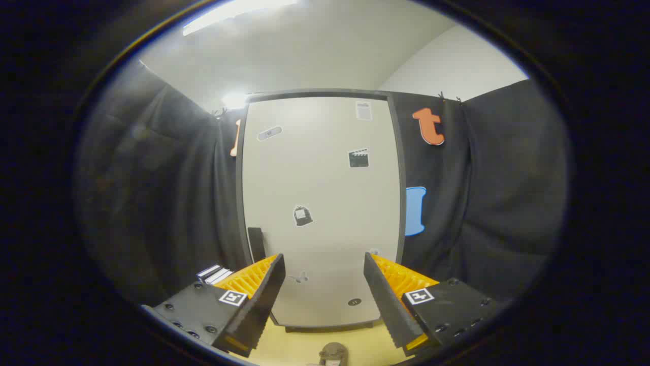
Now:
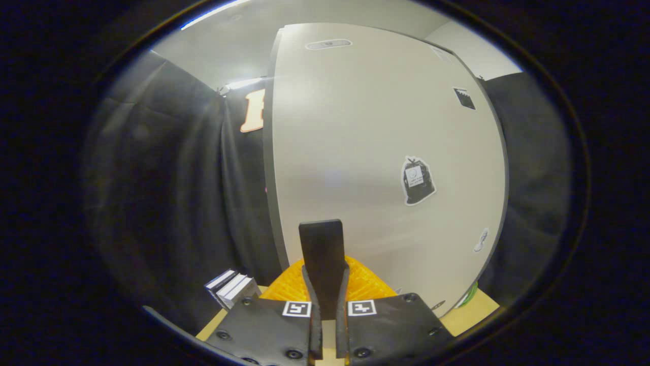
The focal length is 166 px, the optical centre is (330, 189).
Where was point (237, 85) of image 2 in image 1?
[231, 106]
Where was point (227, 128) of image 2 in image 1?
[219, 148]
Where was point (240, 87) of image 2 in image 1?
[233, 109]
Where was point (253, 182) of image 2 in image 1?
hidden
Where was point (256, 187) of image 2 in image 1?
hidden
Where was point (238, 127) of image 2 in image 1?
[229, 149]
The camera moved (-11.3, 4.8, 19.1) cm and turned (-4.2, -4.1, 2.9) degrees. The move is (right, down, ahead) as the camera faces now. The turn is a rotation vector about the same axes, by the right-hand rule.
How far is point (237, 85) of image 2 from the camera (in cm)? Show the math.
Match in image 1: (231, 106)
Lens distortion: too large to triangulate
Depth by eye: about 78.3 cm
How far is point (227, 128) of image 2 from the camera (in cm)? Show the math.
Match in image 1: (219, 148)
Lens distortion: too large to triangulate
Depth by eye: about 74.9 cm
